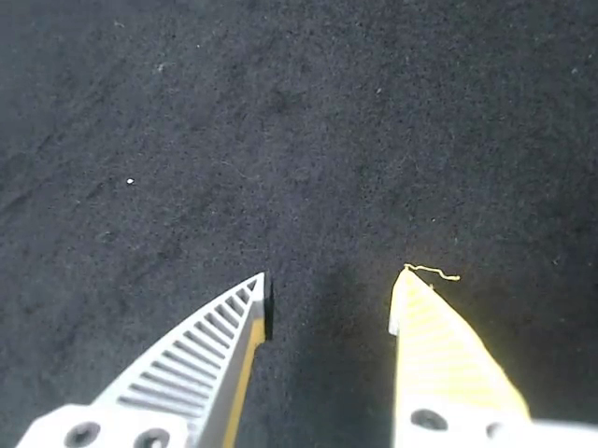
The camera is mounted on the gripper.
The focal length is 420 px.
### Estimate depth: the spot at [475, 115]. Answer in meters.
Approximately 0.157 m.

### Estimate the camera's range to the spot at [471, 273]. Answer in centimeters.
Approximately 14.3 cm.

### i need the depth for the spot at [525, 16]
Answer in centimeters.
Approximately 16.4 cm.

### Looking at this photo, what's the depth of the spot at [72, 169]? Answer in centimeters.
Approximately 17.0 cm.

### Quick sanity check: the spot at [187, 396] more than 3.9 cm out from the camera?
Yep.

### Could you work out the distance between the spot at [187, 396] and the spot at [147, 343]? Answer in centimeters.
Approximately 7.4 cm.

